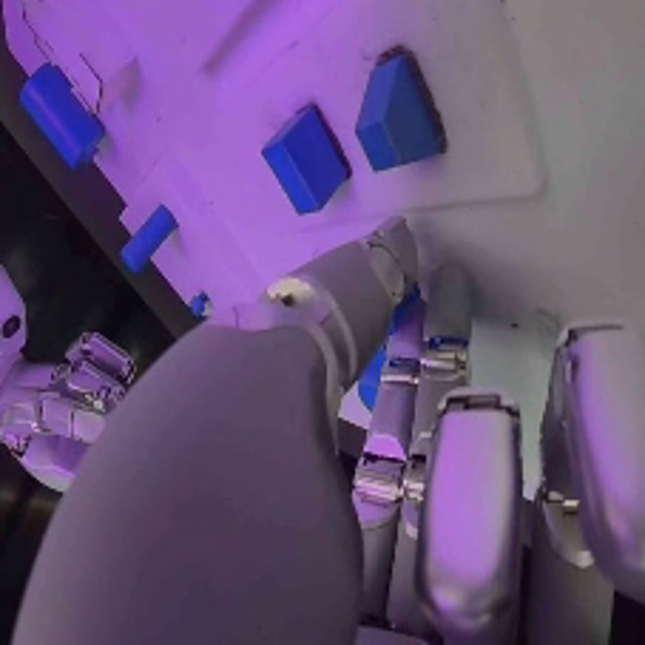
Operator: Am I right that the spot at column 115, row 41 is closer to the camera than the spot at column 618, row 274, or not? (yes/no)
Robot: no
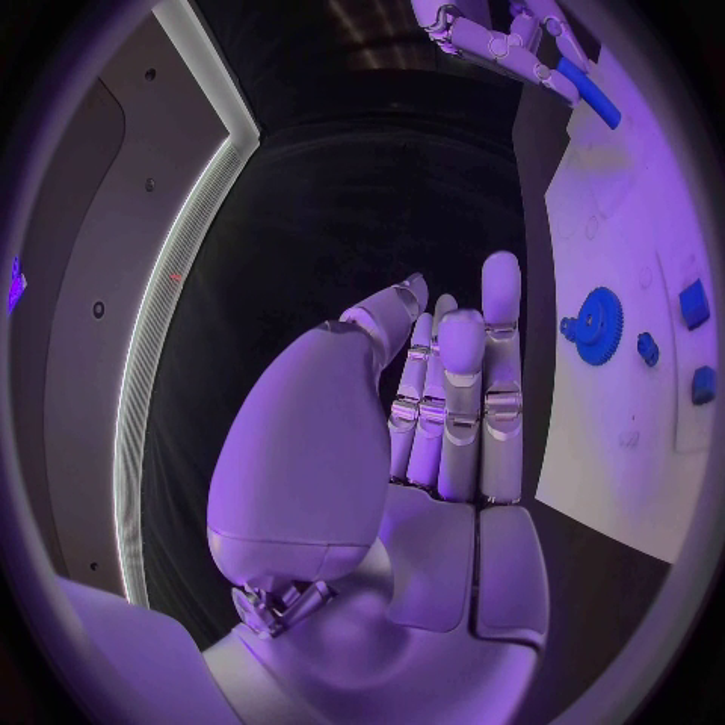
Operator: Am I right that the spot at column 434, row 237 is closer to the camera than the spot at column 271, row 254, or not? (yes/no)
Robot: yes
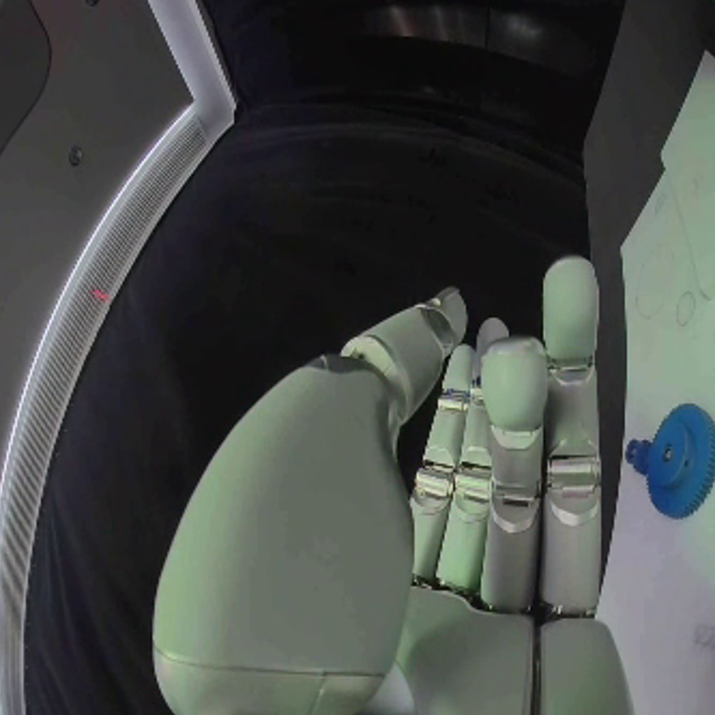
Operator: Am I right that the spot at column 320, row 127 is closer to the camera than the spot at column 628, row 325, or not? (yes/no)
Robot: no
